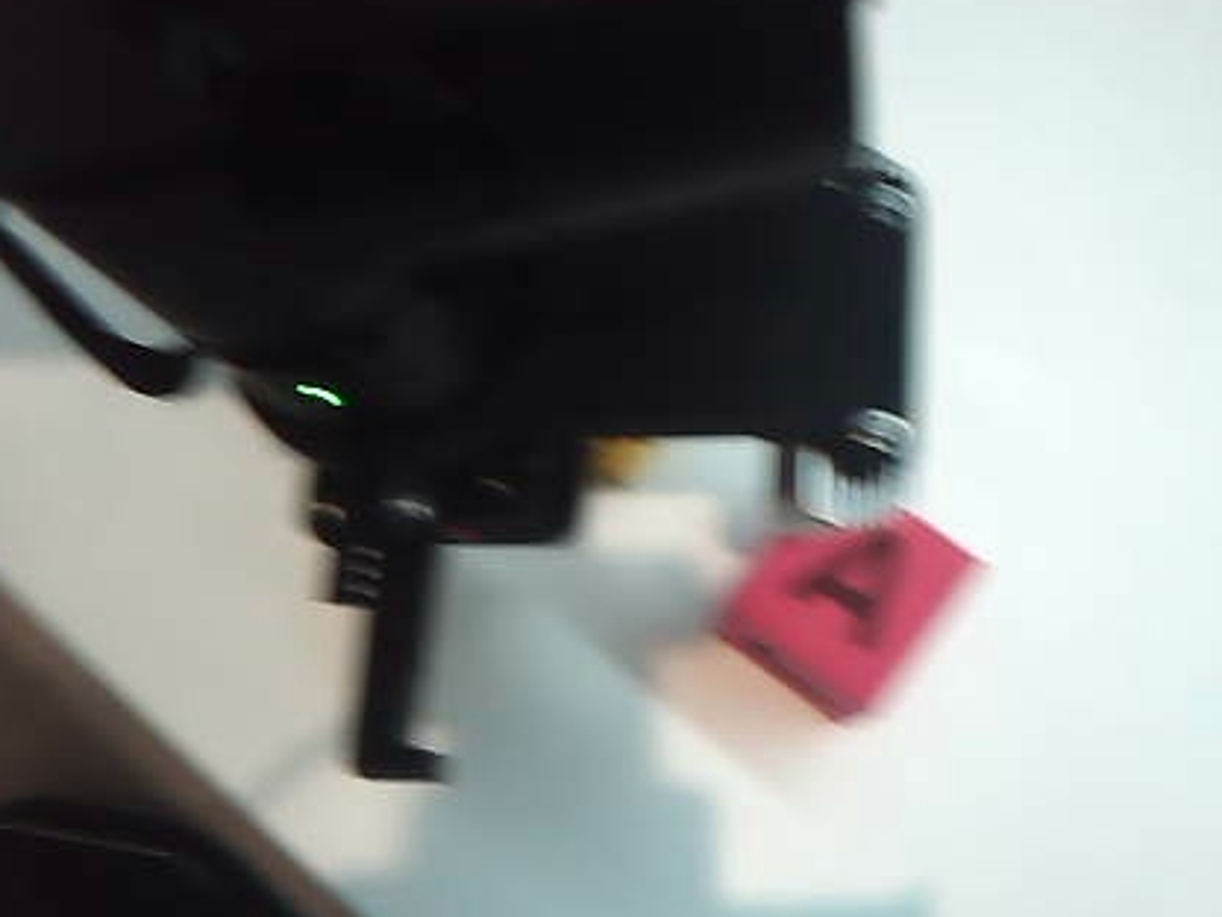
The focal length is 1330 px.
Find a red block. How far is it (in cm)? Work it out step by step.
Pixel: (835, 606)
Opposite edges: (773, 543), (918, 648)
Apparent size = sqrt((918 - 773)^2 + (648 - 543)^2) = 179 px
Actual size: about 4.7 cm
Depth = focal length * actual size / apparent size = 1330 * 4.7 / 179 = 34.9 cm
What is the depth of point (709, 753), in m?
0.391
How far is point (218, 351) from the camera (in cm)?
19.7
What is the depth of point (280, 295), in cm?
17.9
